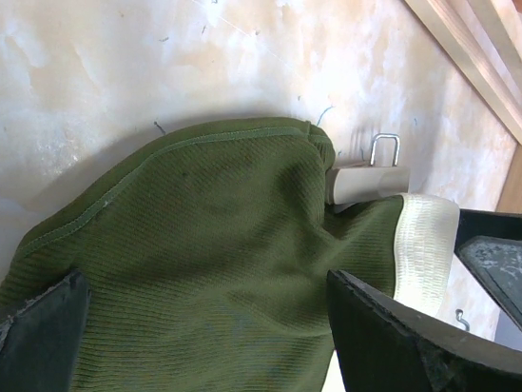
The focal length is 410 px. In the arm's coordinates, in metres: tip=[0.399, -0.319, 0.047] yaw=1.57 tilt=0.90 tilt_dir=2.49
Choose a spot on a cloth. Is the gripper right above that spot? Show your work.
Cloth: at (203, 238)
Where the gripper would land: (167, 265)
Offset right in the image ≈ 0.018 m
Offset up in the image ≈ 0.009 m
Image right, in the arm's axes = (cos(yaw), sin(yaw)) = (cos(1.57), sin(1.57)) = (0.001, 1.000)
Image up, in the arm's axes = (-sin(yaw), cos(yaw)) = (-1.000, 0.001)
Move = offset right · image right + offset up · image up = 0.018 · (0.001, 1.000) + 0.009 · (-1.000, 0.001) = (-0.009, 0.018) m
Target = tip + move = (0.399, -0.319) + (-0.009, 0.018) = (0.390, -0.301) m
Length of the move = √((-0.009)² + 0.018²) = 0.02012 m
Lined up (within 0.02 m)? 0.02012 ≥ 0.02, so no
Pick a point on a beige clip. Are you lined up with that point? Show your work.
Beige clip: at (357, 185)
Where the gripper would land: (167, 265)
Offset right in the image ≈ 0.119 m
Offset up in the image ≈ 0.028 m
Image right, in the arm's axes = (cos(yaw), sin(yaw)) = (cos(1.57), sin(1.57)) = (0.001, 1.000)
Image up, in the arm's axes = (-sin(yaw), cos(yaw)) = (-1.000, 0.001)
Move = offset right · image right + offset up · image up = 0.119 · (0.001, 1.000) + 0.028 · (-1.000, 0.001) = (-0.028, 0.119) m
Target = tip + move = (0.399, -0.319) + (-0.028, 0.119) = (0.371, -0.200) m
Length of the move = √((-0.028)² + 0.119²) = 0.122 m
Lined up (within 0.02 m)? 0.122 ≥ 0.02, so no
